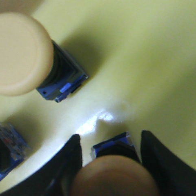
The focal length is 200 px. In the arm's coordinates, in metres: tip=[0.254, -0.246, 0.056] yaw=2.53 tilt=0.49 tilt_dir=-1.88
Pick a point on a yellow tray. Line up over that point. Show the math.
Yellow tray: at (164, 69)
Going straight down, the gripper lands at: (113, 147)
Offset right in the picture ≈ 0.038 m
Offset up in the picture ≈ 0.056 m
Picture right, in the arm's axes = (cos(yaw), sin(yaw)) = (cos(2.53), sin(2.53)) = (-0.819, 0.574)
Picture up, in the arm's axes = (-sin(yaw), cos(yaw)) = (-0.574, -0.819)
Move = offset right * picture right + offset up * picture up = 0.038 * (-0.819, 0.574) + 0.056 * (-0.574, -0.819) = (-0.063, -0.024) m
Target = tip + move = (0.254, -0.246) + (-0.063, -0.024) = (0.191, -0.270) m
Distance to move = sqrt((-0.063)^2 + (-0.024)^2) = 0.067 m
Lined up to begin with (within 0.02 m)? 0.067 >= 0.02, so no
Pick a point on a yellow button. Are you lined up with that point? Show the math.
Yellow button: at (115, 174)
Going straight down, the gripper lands at: (113, 147)
Offset right in the picture ≈ 0.006 m
Offset up in the picture ≈ -0.003 m
Picture right, in the arm's axes = (cos(yaw), sin(yaw)) = (cos(2.53), sin(2.53)) = (-0.819, 0.574)
Picture up, in the arm's axes = (-sin(yaw), cos(yaw)) = (-0.574, -0.819)
Move = offset right * picture right + offset up * picture up = 0.006 * (-0.819, 0.574) + (-0.003) * (-0.574, -0.819) = (-0.003, 0.006) m
Target = tip + move = (0.254, -0.246) + (-0.003, 0.006) = (0.251, -0.240) m
Distance to move = sqrt((-0.003)^2 + 0.006^2) = 0.007 m
Lined up (within 0.02 m)? 0.007 < 0.02, so yes
